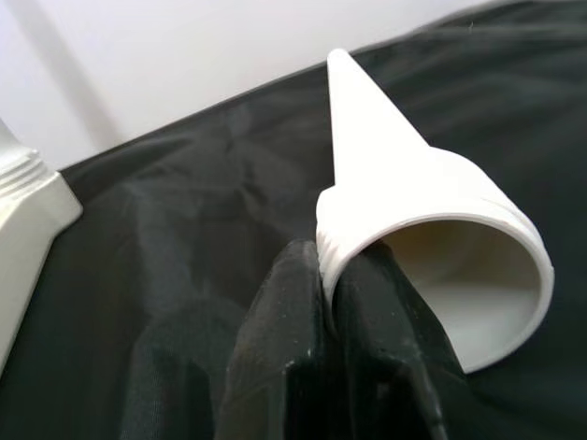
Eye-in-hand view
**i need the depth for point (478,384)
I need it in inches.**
3.7 inches.

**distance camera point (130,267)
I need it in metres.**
0.206 metres.

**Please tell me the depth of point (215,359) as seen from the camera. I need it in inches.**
5.5 inches.

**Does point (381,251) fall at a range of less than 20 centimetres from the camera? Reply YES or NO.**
YES.

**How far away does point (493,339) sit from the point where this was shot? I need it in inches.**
3.6 inches.

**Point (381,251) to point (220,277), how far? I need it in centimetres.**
11.9 centimetres.

